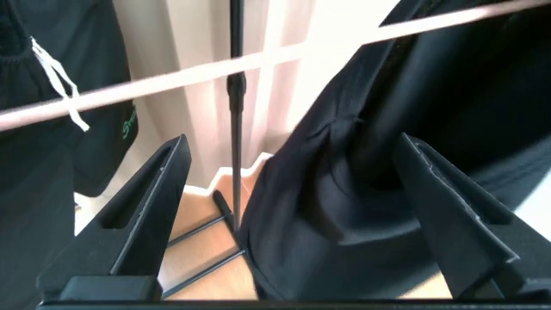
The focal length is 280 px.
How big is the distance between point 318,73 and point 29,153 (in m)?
0.79

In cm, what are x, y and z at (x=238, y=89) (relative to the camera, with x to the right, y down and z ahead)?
(-6.0, -11.3, 48.1)

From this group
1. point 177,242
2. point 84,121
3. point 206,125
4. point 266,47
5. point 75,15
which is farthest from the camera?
point 177,242

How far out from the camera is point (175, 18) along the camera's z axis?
0.56 metres

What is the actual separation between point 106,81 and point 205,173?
709mm

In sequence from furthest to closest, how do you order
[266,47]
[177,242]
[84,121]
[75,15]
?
[177,242] → [266,47] → [84,121] → [75,15]

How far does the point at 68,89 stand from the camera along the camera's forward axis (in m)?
0.36

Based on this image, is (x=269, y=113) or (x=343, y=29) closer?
(x=343, y=29)

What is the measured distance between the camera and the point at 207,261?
3.528ft

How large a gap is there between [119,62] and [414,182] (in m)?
0.50

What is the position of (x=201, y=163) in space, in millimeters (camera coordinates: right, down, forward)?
(-270, 31, 1040)

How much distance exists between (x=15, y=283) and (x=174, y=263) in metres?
0.74

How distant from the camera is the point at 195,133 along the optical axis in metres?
0.88

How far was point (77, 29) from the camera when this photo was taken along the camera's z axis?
0.35 meters

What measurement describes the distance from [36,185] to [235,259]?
32.75 inches

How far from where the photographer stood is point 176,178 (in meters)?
0.14

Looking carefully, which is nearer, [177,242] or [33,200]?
[33,200]

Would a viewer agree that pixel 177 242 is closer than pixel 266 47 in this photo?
No

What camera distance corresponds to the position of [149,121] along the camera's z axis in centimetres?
80.4

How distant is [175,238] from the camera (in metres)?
1.11

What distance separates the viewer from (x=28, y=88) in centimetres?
30.1

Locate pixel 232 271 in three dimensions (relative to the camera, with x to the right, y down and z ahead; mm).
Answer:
(-158, 446, 1060)

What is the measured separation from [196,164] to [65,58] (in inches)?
29.13
